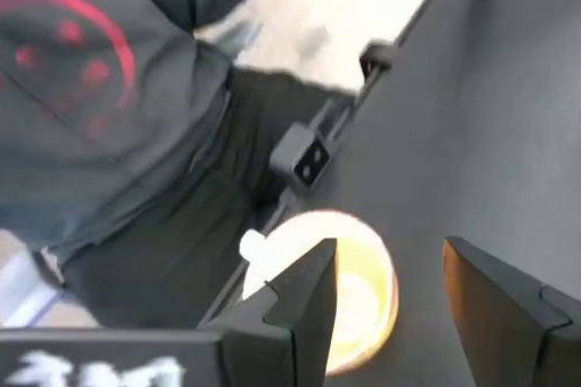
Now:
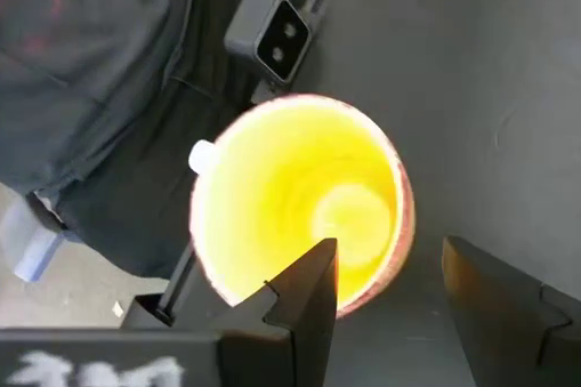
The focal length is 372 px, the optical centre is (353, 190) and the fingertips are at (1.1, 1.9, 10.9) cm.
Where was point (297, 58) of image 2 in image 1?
[318, 173]
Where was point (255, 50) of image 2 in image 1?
[292, 168]
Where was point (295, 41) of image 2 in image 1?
[319, 163]
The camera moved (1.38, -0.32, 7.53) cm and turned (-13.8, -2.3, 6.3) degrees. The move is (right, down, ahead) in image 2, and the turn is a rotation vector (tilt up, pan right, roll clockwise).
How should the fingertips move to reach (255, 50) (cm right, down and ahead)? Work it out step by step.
In image 1: (292, 168)
Lens distortion: small
With the camera's turn undone = (292, 168) rotated by (13.8, 2.3, -6.3) degrees = (298, 82)
Shift in x = 298 - 255 = 43 px
Pixels from centre = 298 - 353 = -55 px
Depth = (focal length * move right - pixels from centre * move ahead) / shift = (372 * 1.38 - (-55) * 7.53) / 43 = (513.36 - (-414.15)) / 43 = 927.51 / 43 = 21.6 cm
Right of the camera = (x - centre x) * depth / focal length = (255 - 353) * 21.6 / 372 = -5.7 cm
Down from the camera = (y - centre y) * depth / focal length = (50 - 190) * 21.6 / 372 = -8.1 cm
Offset = (right, down, depth) - fingertips = (-5.7, -8.1, 21.6) - (1.1, 1.9, 10.9) = (-6.8, -10.0, 10.7) cm
Between the fingers? no
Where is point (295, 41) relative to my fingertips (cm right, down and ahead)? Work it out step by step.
In image 1: (319, 163)
Lens distortion: small
With the camera's turn undone = (319, 163) rotated by (13.8, 2.3, -6.3) degrees = (325, 73)
Shift in y = 73 - 41 = 32 px
Pixels from centre = 73 - 190 = -117 px
Depth = (focal length * move down - pixels from centre * move ahead) / shift = (372 * (-0.32) - (-117) * 7.53) / 32 = (-119.04 - (-881.01)) / 32 = 761.97 / 32 = 23.8 cm
Right of the camera = (x - centre x) * depth / focal length = (295 - 353) * 23.8 / 372 = -3.7 cm
Down from the camera = (y - centre y) * depth / focal length = (41 - 190) * 23.8 / 372 = -9.5 cm
Offset = (right, down, depth) - fingertips = (-3.7, -9.5, 23.8) - (1.1, 1.9, 10.9) = (-4.8, -11.4, 12.9) cm
Between the fingers? no
